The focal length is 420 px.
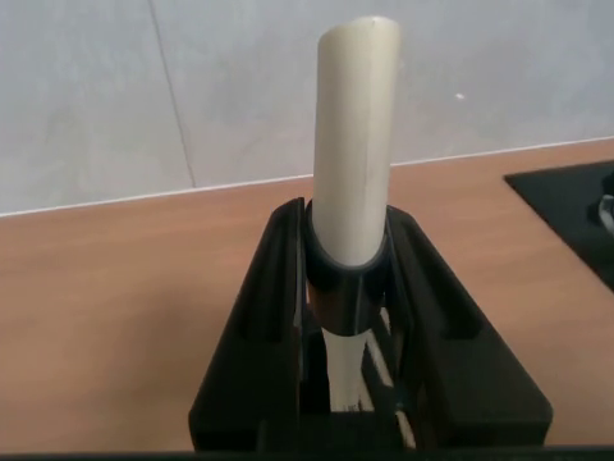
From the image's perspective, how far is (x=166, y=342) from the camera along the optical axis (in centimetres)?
46.5

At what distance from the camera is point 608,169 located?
77.7 centimetres

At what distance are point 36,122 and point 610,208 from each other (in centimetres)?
88.5

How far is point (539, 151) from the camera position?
0.832 metres

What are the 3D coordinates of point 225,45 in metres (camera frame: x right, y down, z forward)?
(-0.112, -0.256, 0.580)

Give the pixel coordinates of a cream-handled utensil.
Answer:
(351, 141)

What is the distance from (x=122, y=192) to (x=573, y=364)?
679 mm

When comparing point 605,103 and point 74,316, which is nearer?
point 74,316

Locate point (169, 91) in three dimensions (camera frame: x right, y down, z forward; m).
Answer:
(-0.198, -0.200, 0.605)

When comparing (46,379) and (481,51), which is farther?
(481,51)

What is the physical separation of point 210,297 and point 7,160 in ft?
1.266

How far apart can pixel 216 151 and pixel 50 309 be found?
333 millimetres

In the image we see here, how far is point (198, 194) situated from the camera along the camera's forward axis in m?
0.684

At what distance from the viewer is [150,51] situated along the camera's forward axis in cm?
56.3

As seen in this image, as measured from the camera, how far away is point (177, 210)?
648mm

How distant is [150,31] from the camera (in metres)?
0.547

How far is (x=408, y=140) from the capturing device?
0.752m

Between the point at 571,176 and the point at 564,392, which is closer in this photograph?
the point at 564,392
